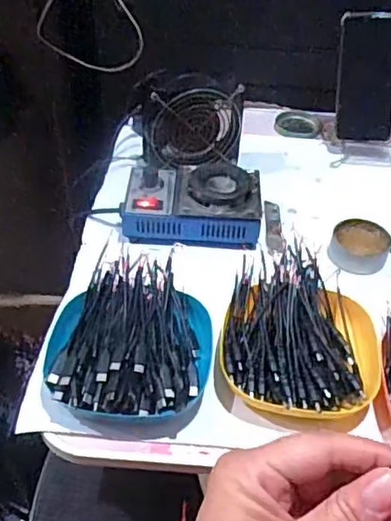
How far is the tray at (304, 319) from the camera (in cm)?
52.4
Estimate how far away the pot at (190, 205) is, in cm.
65.2
